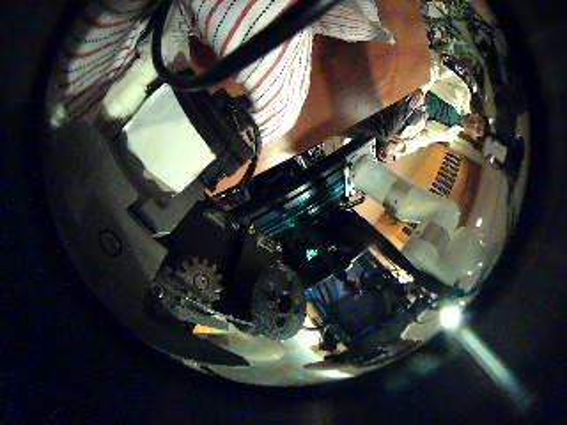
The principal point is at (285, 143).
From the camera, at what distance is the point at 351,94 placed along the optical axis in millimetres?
198

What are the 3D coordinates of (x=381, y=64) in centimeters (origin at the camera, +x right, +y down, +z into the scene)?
(19.2, -15.7, 20.4)

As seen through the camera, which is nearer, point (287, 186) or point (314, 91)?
point (314, 91)

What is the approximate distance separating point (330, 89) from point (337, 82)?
0.69 inches

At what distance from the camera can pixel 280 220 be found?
1.048 ft

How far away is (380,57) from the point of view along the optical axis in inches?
7.73

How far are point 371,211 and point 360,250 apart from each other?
3314 mm

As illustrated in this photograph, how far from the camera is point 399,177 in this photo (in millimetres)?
259

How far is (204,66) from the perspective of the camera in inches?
4.39

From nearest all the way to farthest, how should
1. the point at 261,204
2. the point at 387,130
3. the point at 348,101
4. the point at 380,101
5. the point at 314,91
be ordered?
the point at 314,91 → the point at 348,101 → the point at 380,101 → the point at 261,204 → the point at 387,130

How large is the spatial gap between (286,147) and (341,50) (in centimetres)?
16.6

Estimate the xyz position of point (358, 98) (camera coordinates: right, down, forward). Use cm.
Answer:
(12.6, -7.8, 20.7)

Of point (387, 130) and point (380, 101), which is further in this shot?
point (387, 130)

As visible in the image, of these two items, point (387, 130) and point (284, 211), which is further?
point (387, 130)

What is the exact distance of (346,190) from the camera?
1.230 ft

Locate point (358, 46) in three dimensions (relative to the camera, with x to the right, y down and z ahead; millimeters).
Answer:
(120, -158, 171)

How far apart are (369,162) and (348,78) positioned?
255 mm

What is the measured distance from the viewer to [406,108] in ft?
1.985

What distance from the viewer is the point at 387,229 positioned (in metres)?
3.041

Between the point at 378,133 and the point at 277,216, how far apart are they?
2.260 ft

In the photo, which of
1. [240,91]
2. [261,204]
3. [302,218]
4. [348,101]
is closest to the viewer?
[240,91]

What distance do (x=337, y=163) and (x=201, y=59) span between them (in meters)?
0.336

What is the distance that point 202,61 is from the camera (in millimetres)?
109
